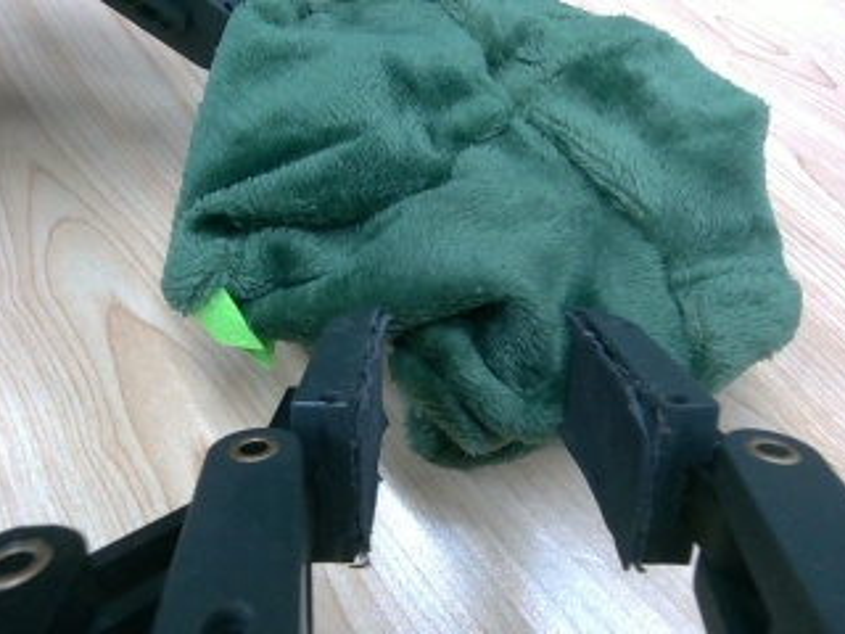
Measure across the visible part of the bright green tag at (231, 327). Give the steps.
Real size: about 2.0 cm
Edges: (205, 301), (267, 362)
Size in pixels = sqrt((267 - 205)^2 + (362 - 301)^2) = 87 px
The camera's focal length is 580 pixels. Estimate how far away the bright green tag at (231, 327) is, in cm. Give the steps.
Depth = focal length * real size / size in pixels = 580 * 2.0 / 87 = 13.3 cm
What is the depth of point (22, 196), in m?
0.194
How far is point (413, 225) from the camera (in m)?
0.122
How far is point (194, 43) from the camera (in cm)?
16.6
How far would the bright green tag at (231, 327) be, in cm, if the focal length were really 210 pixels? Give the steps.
Depth = focal length * real size / size in pixels = 210 * 2.0 / 87 = 4.8 cm
